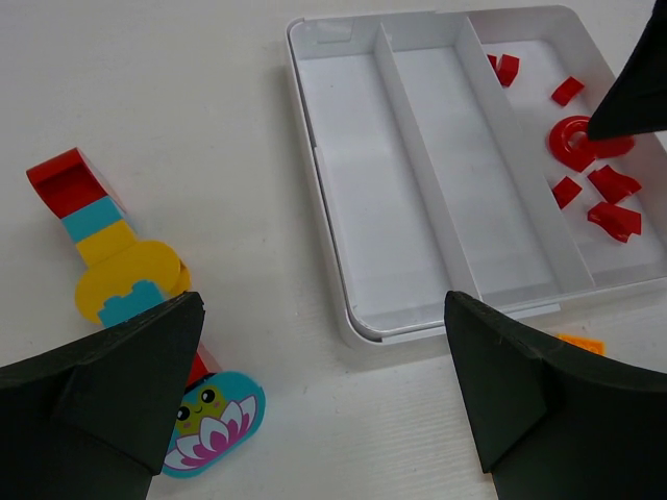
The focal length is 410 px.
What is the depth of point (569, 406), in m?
0.070
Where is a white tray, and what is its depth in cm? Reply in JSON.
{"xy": [431, 167], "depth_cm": 29.8}
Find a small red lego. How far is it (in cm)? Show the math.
Pixel: (570, 88)
Edges: (557, 102), (578, 80)
Span in pixels = √((578 − 557)² + (102 − 80)²) = 30 px
Actual span ≈ 2.7 cm
Distance from the camera = focal length × actual span / span in pixels = 410 × 2.7 / 30 = 36.9 cm
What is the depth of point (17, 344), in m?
0.260
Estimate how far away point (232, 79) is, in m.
0.355
